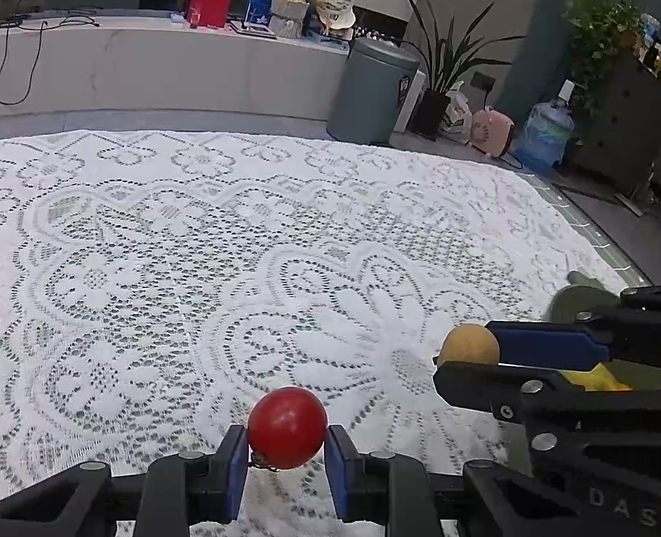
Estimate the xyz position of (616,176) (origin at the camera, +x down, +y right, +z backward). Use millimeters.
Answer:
(-753, 2148, -2865)

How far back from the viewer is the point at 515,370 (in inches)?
5.59

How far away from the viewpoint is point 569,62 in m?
2.302

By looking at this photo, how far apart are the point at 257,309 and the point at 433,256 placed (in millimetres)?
184

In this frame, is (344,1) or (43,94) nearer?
(43,94)

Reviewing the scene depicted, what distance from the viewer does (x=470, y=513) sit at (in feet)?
0.277

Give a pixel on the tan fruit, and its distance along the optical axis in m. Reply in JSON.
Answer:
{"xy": [468, 343], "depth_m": 0.173}

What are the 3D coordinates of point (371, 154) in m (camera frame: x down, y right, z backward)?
(-0.138, 0.051, -0.533)

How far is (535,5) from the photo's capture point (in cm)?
202.0

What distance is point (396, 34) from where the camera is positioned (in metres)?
1.927

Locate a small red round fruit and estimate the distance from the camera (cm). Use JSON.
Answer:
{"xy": [288, 434], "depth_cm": 13.7}

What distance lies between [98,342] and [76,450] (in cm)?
6.5

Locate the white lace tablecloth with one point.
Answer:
(107,288)

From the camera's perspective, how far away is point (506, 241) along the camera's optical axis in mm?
470

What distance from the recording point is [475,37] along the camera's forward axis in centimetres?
195.4

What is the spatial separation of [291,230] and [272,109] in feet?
4.772

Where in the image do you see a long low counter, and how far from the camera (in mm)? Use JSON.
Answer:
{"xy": [76, 70], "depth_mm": 1233}

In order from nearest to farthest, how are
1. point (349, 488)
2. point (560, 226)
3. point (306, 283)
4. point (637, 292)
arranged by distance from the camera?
point (349, 488) < point (637, 292) < point (306, 283) < point (560, 226)

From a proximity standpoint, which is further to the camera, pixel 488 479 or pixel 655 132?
pixel 655 132

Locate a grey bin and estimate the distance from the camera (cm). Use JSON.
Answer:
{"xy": [370, 90], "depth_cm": 155.4}

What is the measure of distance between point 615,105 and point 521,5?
941 millimetres

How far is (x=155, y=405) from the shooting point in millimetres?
200
